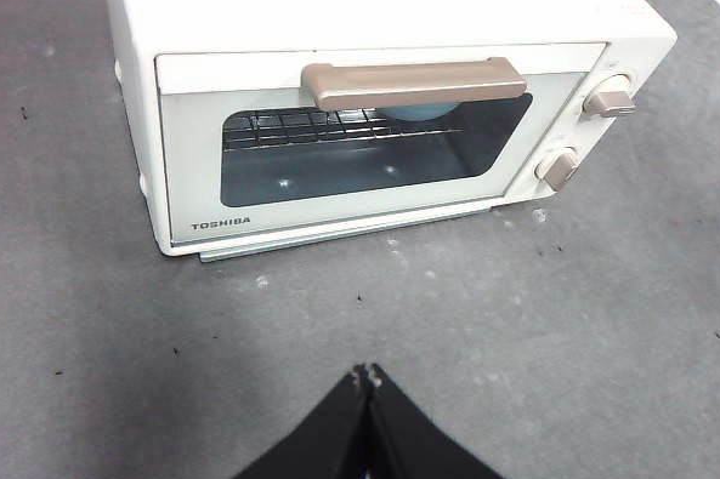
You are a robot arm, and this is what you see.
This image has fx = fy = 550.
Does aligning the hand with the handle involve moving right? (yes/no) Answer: yes
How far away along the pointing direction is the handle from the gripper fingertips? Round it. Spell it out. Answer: twenty-two centimetres
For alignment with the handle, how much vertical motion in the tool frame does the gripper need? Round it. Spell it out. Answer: up by six centimetres
